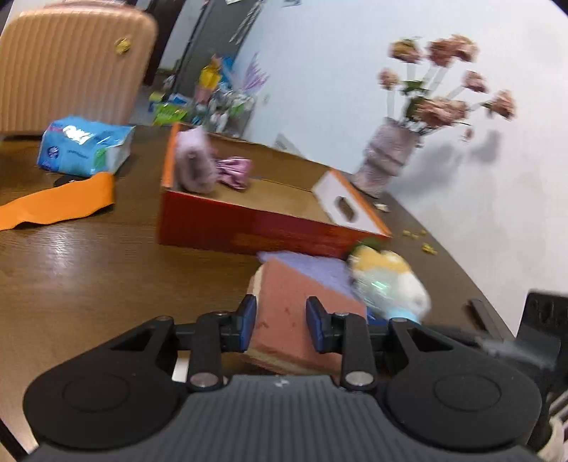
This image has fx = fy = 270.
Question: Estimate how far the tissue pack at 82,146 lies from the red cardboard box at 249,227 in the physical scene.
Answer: 0.260 m

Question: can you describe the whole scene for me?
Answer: a black gripper is reaching over a wooden table with a brownish-pink block-like item between its fingers. behind it sits an open reddish box with something soft and greyish pink in it, and there's a blue packet and an orange strip off to the left. a vase of dusty pink flowers stands at the back near a white wall.

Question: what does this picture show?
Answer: it shows a black gripper's fingers around a brownish-pink item on a wooden table, with a reddish box, a blue packet and a vase of flowers further back.

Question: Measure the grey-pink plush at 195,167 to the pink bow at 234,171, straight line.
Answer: 0.098 m

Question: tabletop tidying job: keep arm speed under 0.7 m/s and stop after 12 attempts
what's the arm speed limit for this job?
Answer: 0.7 m/s

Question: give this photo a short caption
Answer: a black gripper at work on a cluttered wooden table with an open red box and a vase of flowers.

